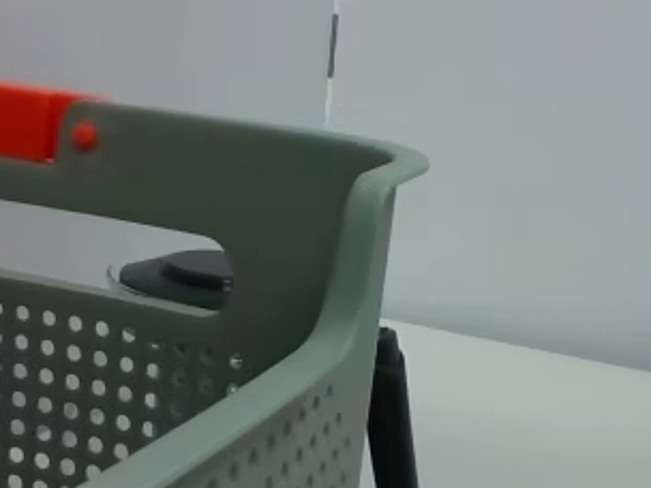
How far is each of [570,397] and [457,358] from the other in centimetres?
8.5

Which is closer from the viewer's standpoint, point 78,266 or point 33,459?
point 33,459

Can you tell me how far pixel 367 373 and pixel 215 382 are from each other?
83mm

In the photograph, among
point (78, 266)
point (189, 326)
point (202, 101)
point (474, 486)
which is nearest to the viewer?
point (189, 326)

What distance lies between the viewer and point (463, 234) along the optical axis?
88.3 cm

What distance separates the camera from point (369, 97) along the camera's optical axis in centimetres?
89.0

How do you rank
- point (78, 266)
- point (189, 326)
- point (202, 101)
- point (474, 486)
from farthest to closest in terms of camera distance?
point (202, 101) > point (78, 266) > point (474, 486) > point (189, 326)

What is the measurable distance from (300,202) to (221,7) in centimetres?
55.2

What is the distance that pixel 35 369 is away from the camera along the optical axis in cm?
43.6

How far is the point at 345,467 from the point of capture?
339 mm

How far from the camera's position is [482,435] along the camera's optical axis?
0.687 meters

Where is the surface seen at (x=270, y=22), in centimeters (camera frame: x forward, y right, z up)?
(90.6, -3.7, 15.2)

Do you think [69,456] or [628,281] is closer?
[69,456]

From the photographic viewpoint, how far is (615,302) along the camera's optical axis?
0.853 metres

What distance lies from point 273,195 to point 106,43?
1.941 ft

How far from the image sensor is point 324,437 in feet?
1.044

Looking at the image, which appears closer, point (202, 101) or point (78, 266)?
point (78, 266)

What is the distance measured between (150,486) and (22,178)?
0.235m

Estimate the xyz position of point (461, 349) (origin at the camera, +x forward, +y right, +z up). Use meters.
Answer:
(0.831, 0.087, -0.068)

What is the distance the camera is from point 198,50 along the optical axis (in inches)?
36.54

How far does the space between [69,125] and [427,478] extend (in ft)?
0.935

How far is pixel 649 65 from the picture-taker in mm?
821

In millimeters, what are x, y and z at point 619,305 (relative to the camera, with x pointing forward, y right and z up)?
(853, 193, -40)
